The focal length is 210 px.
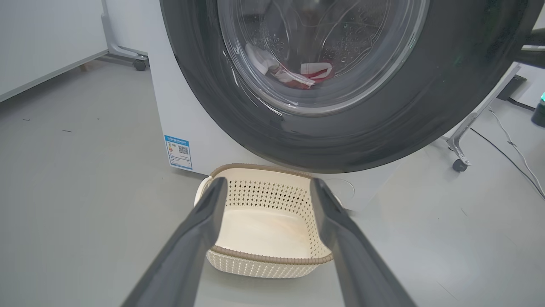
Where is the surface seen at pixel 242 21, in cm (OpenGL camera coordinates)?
(-5.0, 23.3, -37.3)

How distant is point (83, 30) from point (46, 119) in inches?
16.09

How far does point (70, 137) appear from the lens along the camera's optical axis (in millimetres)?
637

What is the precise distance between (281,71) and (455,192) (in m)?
0.838

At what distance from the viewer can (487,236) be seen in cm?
64.7

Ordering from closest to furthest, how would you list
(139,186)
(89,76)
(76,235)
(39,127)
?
1. (76,235)
2. (139,186)
3. (39,127)
4. (89,76)

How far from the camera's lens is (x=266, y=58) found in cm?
43.0

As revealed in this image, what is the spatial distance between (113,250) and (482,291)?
88.0 cm

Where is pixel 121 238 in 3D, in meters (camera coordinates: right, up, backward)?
(-0.318, -0.187, -0.441)

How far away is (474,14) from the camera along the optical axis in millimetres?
244

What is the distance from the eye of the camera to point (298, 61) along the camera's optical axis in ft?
1.408

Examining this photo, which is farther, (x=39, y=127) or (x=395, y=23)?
(x=39, y=127)

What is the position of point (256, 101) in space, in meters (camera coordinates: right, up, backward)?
(-0.026, 0.093, -0.397)

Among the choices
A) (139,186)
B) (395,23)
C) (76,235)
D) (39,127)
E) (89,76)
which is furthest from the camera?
(89,76)

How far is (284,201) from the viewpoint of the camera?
534mm

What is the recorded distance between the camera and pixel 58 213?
454 millimetres

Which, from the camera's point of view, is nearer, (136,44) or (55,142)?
(55,142)

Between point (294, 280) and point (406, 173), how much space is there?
640 mm

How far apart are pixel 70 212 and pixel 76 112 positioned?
1.496 feet

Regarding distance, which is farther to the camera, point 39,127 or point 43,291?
point 39,127

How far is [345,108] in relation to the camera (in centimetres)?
37.6

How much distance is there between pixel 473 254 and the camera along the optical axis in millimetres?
582

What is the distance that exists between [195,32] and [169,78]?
117 mm
